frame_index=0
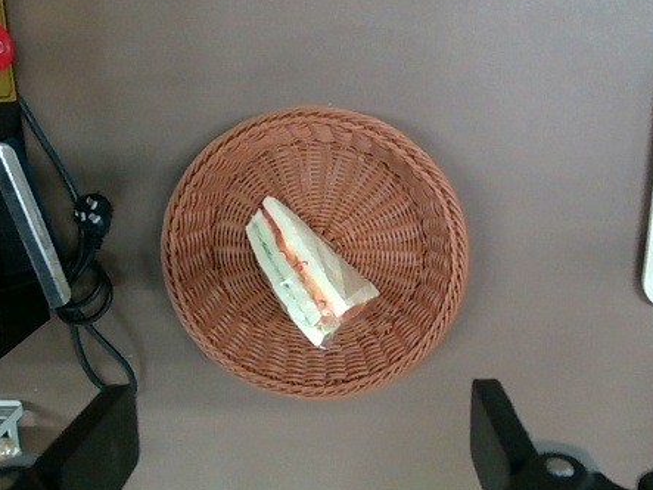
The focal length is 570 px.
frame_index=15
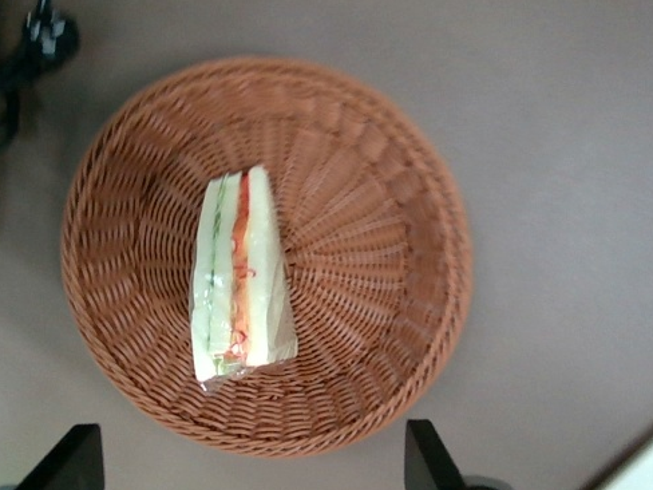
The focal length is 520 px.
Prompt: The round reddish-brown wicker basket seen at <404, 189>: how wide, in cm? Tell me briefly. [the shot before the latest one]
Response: Close to 29.1cm.

